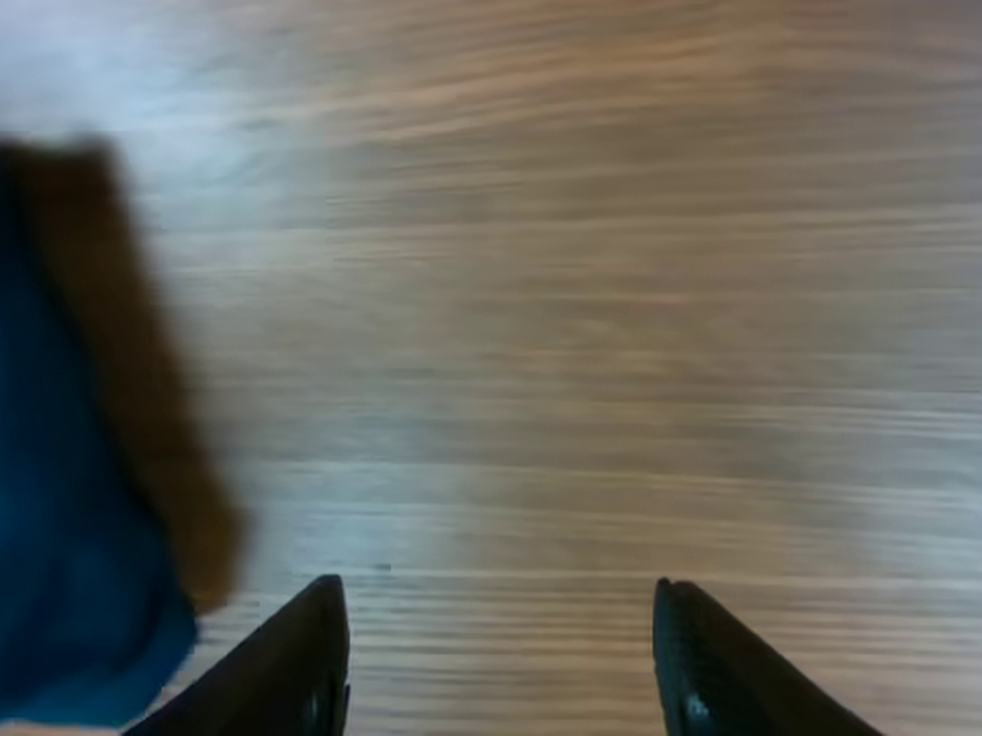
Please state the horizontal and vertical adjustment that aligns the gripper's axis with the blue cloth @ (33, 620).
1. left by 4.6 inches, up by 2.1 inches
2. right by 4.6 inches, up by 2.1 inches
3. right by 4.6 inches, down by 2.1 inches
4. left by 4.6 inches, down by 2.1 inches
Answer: 4.
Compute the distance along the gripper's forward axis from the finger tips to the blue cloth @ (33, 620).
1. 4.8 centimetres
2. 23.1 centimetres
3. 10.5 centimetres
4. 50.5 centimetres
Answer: 1.
